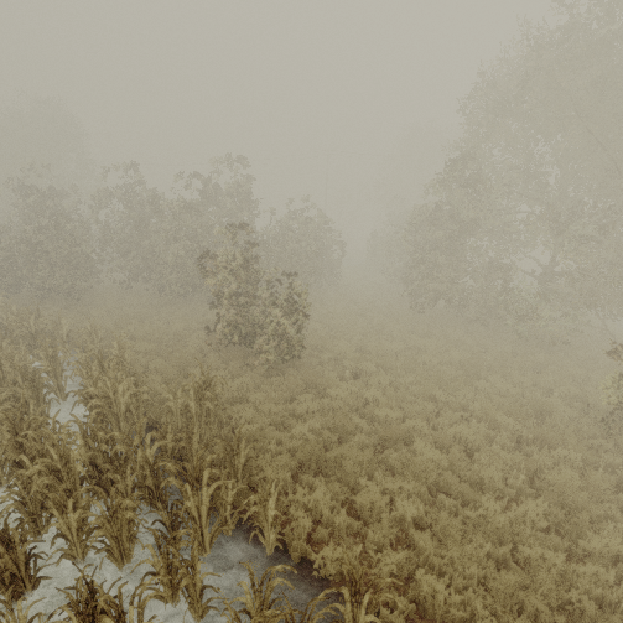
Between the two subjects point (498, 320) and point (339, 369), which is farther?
point (498, 320)

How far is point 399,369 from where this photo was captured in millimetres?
12645

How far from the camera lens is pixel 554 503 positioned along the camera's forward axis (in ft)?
23.3

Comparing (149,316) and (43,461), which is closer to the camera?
(43,461)

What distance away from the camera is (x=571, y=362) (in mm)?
14042

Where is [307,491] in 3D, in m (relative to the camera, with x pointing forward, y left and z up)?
(6.77, 0.07, -3.16)

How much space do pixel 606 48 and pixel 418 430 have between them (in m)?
14.5

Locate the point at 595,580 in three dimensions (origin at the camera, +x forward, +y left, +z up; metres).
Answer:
(5.54, -3.95, -3.77)

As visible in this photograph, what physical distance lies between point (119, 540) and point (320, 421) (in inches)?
201

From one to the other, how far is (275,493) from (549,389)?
10.1 m

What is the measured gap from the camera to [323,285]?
2687 centimetres

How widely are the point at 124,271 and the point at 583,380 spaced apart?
73.6 feet

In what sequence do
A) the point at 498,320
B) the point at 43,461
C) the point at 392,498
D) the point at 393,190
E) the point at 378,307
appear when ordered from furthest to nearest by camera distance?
the point at 393,190, the point at 378,307, the point at 498,320, the point at 392,498, the point at 43,461

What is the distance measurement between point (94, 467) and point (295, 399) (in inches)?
217

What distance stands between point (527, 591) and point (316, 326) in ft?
41.9

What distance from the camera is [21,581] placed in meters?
5.05

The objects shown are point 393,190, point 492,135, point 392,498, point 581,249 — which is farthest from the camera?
point 393,190

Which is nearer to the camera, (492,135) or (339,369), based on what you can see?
(339,369)

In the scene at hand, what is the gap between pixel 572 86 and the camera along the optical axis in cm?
1497

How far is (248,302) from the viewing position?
13271mm

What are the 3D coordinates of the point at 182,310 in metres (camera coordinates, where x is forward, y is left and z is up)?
(19.63, 6.51, 0.02)

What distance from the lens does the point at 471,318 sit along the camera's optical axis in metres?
18.1

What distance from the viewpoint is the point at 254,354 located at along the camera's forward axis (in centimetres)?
1385
